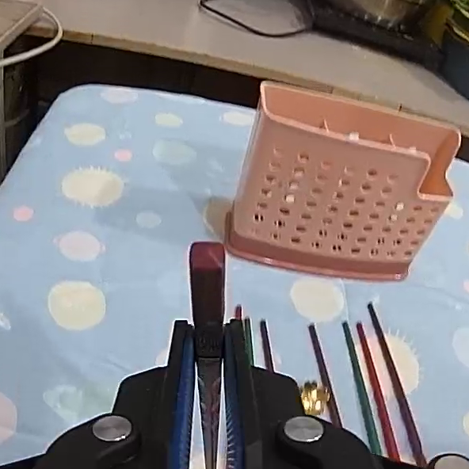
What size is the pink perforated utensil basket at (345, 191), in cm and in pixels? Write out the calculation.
Actual span ≈ 15.8 cm
Edge pixels: (323, 274), (365, 103)
Apparent span = sqrt((365 - 323)^2 + (274 - 103)^2) = 176 px
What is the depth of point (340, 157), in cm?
35.7
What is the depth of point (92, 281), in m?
0.381
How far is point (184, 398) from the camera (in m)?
0.093
